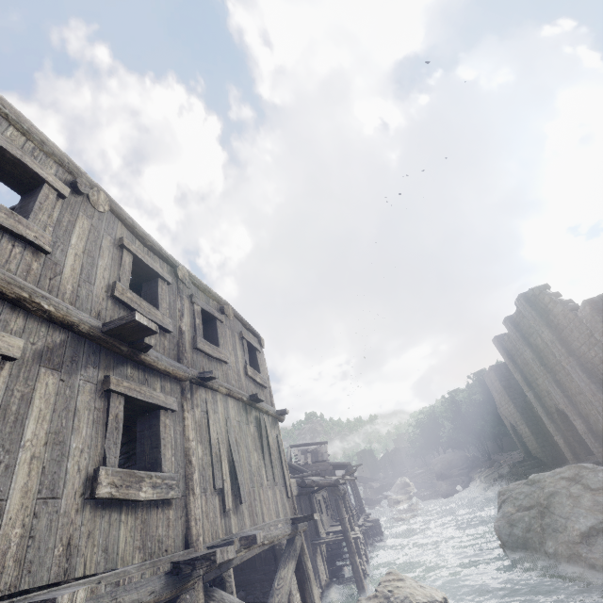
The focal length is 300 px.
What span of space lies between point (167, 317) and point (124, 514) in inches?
126

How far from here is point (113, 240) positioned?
532 centimetres

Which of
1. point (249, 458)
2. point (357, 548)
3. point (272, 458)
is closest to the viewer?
point (249, 458)

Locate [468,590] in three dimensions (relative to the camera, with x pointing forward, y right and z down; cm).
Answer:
(1345, 746, 1289)

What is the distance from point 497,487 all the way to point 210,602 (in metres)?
40.0

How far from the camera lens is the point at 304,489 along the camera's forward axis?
18.0 metres

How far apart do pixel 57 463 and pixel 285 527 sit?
5.81 m

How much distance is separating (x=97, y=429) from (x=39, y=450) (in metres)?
0.68

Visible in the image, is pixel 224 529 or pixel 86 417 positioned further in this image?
pixel 224 529

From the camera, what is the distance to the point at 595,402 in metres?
20.2

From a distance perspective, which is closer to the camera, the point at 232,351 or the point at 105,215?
the point at 105,215

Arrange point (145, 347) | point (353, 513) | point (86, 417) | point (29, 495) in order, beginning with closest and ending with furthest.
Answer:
point (29, 495) < point (86, 417) < point (145, 347) < point (353, 513)

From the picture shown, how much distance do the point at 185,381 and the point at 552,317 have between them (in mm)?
26187

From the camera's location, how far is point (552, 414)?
2694cm

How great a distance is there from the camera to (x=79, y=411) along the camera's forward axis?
3.45 m

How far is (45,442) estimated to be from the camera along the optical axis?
9.78ft

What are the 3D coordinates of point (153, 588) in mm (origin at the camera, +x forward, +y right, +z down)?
(3318, -1633, 3158)

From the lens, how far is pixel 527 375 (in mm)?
28875

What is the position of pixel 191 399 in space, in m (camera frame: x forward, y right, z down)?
(5.52, -2.01, 1.80)

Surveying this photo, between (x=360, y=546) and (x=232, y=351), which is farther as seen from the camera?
(x=360, y=546)

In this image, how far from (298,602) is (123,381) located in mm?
13301

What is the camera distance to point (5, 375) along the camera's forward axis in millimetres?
2883

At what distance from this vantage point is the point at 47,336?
3432 mm
